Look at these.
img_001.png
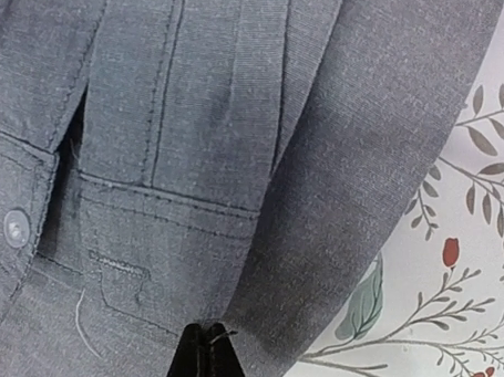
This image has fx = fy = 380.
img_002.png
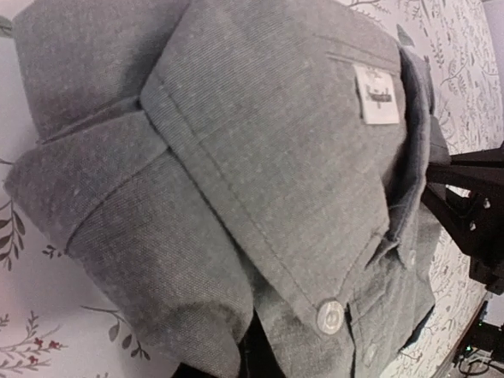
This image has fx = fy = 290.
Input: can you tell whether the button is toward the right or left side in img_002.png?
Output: right
